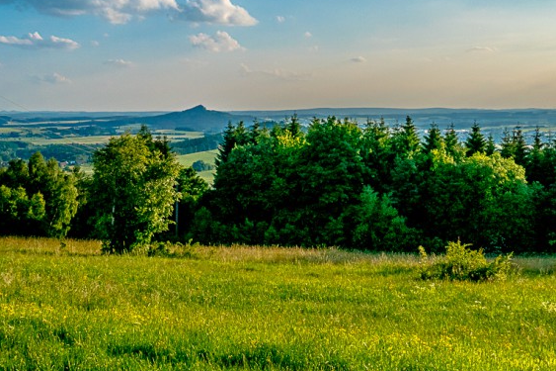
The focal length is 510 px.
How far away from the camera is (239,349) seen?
7.12 metres

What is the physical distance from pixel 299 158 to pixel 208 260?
104ft

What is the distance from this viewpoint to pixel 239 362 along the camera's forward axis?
681cm

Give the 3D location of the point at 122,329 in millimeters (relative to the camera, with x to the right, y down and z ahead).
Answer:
(-2331, 2117, 7663)

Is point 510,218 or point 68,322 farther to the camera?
point 510,218

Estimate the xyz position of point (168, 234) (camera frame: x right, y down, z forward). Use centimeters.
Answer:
(-1329, 575, 6092)

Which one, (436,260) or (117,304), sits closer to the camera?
(117,304)

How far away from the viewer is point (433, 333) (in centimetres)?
1071

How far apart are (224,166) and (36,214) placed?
30339mm

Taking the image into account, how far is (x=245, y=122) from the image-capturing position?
252ft

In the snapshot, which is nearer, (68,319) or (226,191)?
(68,319)

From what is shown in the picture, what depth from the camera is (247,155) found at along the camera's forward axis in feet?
194

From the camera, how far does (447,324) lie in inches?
474

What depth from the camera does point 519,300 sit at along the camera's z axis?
49.8 feet

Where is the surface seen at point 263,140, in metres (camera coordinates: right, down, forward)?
(-1.93, -5.37, 59.93)

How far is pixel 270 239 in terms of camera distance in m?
53.1

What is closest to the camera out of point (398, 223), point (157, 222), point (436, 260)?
point (436, 260)

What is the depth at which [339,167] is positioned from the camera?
51561 mm

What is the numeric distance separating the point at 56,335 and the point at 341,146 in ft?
153

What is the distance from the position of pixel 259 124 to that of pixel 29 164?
3580 centimetres

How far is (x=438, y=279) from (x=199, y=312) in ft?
36.8

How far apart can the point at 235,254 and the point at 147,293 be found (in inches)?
497

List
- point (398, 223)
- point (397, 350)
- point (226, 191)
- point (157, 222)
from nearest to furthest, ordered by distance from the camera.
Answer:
point (397, 350)
point (157, 222)
point (398, 223)
point (226, 191)
